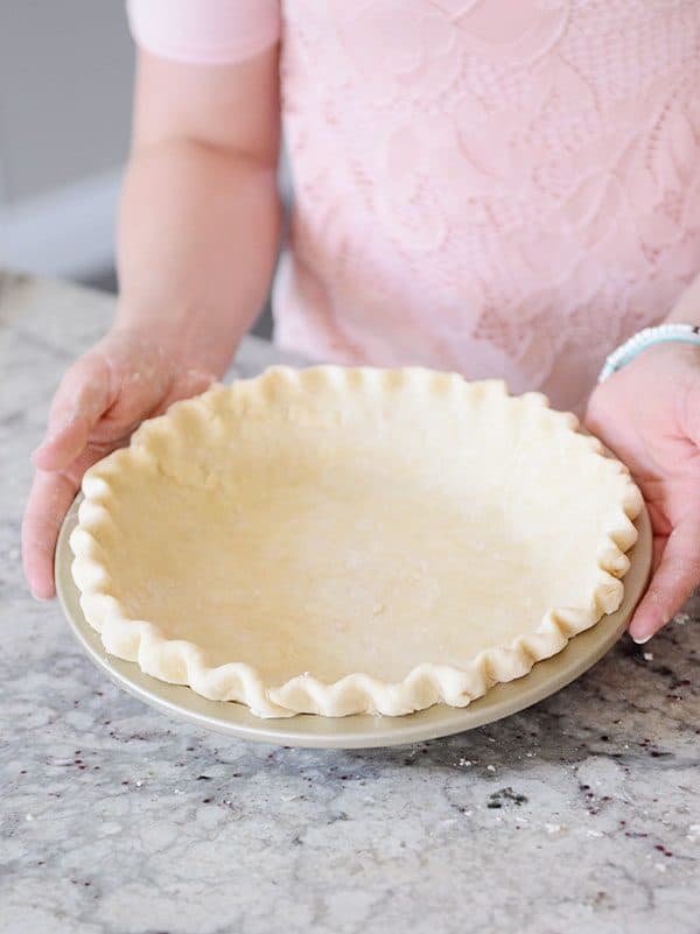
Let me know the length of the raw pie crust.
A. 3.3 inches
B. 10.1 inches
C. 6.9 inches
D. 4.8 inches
B

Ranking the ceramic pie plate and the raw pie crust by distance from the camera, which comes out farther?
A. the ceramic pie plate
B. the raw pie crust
B

